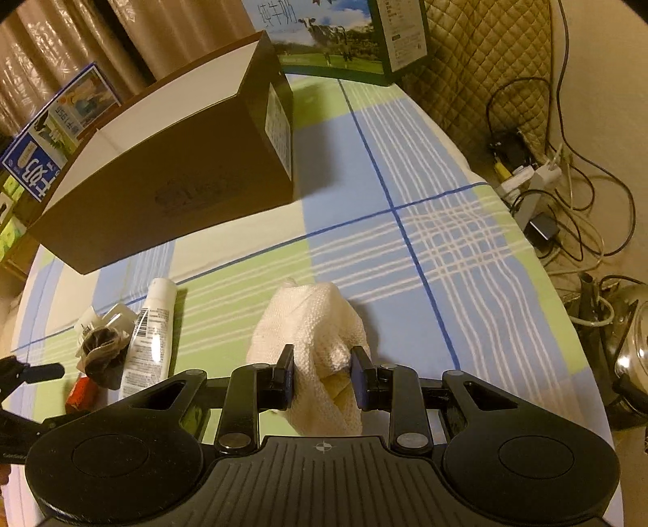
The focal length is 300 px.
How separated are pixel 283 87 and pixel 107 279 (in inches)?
13.26

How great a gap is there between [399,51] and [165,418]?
453 millimetres

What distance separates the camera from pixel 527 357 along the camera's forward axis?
154mm

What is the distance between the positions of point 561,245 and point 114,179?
2.357ft

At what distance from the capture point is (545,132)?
21.68 inches

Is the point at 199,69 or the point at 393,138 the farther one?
the point at 199,69

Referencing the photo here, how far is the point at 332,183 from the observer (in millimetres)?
277

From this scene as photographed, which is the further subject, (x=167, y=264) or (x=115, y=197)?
(x=167, y=264)

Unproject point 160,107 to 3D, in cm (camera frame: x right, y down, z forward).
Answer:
(-26.0, -27.7, 37.5)

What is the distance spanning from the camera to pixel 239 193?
0.851ft

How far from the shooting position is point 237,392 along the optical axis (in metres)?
0.078

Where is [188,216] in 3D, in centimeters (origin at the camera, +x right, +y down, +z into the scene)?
(-13.4, -6.4, 27.7)

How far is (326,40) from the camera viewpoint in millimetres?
336

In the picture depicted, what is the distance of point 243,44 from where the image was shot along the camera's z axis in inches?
12.37

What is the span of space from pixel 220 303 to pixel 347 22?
372 millimetres

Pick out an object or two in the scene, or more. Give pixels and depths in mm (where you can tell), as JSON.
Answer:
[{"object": "power strip", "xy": [531, 174]}, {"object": "white woven cloth", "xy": [312, 324], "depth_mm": 128}, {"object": "metal kettle", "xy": [632, 348]}, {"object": "checked tablecloth", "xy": [405, 243], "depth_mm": 223}]

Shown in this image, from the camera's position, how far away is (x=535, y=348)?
0.509ft

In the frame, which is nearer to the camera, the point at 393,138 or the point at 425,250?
the point at 425,250
